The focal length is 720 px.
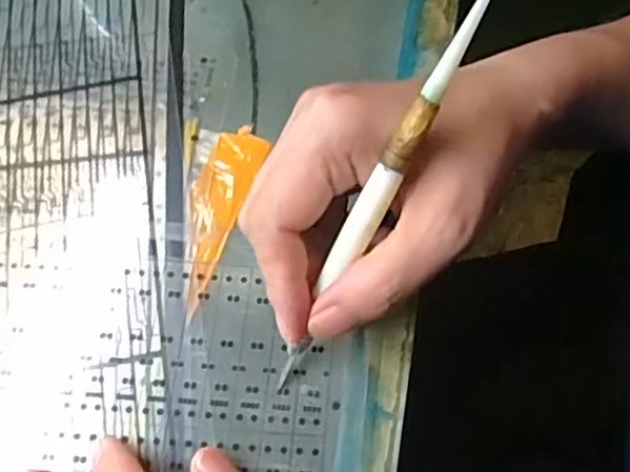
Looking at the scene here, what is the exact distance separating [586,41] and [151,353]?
8.13 inches

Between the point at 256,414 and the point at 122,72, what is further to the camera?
the point at 122,72

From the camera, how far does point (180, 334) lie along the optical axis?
0.897ft

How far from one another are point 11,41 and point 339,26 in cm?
26.9

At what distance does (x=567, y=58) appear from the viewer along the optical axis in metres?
0.267

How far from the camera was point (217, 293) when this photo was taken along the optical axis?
0.278 m

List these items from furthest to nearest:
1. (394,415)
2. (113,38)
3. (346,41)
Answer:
(346,41)
(113,38)
(394,415)

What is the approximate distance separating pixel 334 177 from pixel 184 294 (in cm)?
8.4

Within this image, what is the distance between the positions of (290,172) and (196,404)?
0.307 feet

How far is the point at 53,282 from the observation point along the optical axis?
28.4 cm

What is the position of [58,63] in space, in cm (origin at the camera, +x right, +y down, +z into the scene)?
(-11.3, -7.7, 32.4)

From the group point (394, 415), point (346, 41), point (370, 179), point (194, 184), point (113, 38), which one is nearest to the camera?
point (370, 179)

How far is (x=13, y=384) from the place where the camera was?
27.2cm

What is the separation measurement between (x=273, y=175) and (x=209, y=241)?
2.42 inches

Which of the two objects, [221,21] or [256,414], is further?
[221,21]

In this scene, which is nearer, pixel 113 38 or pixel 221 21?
pixel 113 38

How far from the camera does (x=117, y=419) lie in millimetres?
264

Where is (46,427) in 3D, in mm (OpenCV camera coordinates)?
(-93, 67, 266)

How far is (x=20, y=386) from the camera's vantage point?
0.889 feet

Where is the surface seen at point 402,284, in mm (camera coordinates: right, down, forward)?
(28, 15, 228)

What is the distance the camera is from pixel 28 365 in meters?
0.274

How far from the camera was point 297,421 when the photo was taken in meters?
0.259

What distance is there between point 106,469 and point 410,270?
11.6 centimetres
